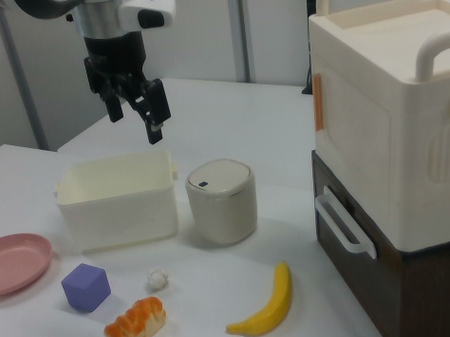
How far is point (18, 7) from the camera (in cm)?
61.9
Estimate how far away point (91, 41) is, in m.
0.747
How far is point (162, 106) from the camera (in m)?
0.795
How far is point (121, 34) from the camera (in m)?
0.737
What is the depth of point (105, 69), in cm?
76.1
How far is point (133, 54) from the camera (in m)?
0.756
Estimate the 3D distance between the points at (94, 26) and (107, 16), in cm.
2.2
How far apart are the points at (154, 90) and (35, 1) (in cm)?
20.0
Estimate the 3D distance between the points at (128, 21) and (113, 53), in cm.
5.1
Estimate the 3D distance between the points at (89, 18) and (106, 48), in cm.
4.5
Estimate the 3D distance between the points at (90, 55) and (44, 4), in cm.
15.0
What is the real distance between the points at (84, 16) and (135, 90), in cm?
12.0
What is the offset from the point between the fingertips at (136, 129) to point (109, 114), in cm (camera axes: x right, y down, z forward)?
-4.2, -2.4, 0.8
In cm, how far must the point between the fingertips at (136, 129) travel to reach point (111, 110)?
4.9
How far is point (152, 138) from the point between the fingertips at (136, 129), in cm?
5.1
